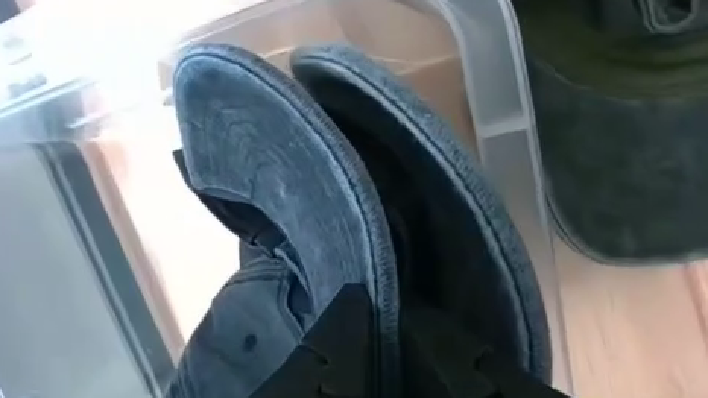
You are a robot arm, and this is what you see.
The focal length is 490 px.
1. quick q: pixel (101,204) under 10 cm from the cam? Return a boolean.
false
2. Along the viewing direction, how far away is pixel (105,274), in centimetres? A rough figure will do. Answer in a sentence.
In camera coordinates, pixel (105,274) has a depth of 33 cm.
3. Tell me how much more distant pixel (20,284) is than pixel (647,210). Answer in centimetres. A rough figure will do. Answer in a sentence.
Depth-wise, pixel (20,284) exceeds pixel (647,210) by 4 cm.
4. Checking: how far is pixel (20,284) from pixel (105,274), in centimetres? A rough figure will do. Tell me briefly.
Straight-line distance, pixel (20,284) to pixel (105,274): 7 cm.
